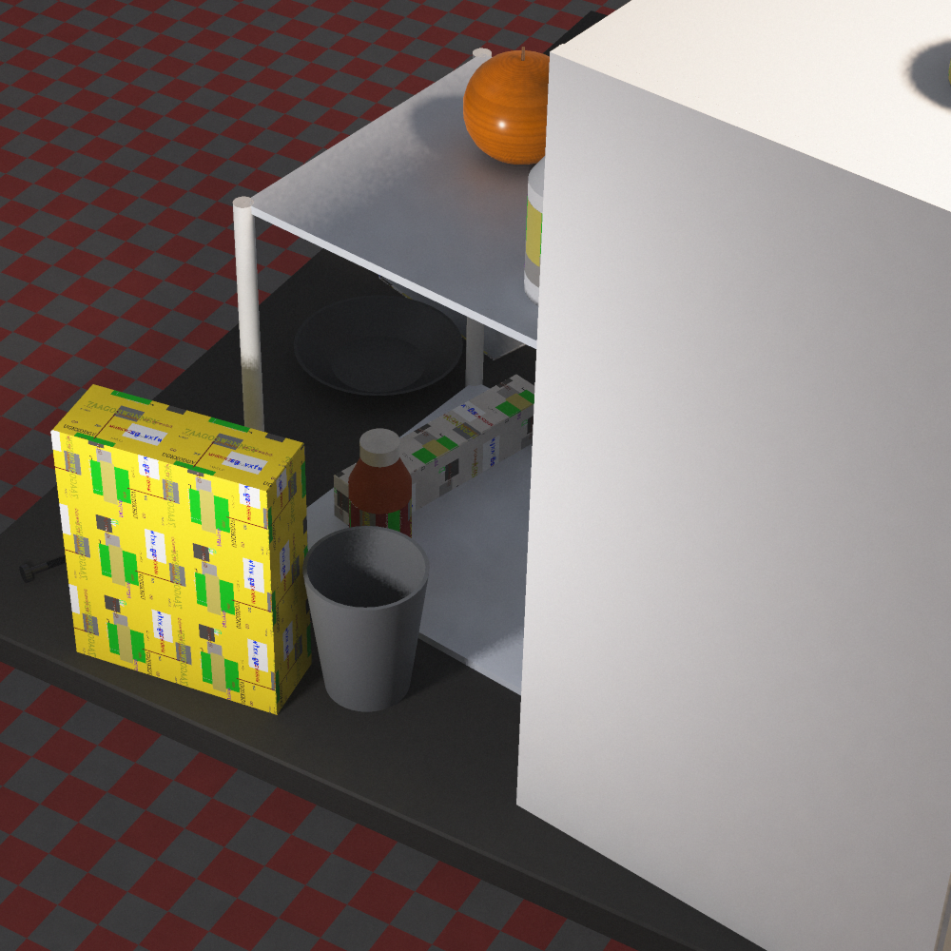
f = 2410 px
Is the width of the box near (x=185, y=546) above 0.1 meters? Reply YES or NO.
YES
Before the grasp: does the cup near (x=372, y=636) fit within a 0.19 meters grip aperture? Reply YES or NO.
YES
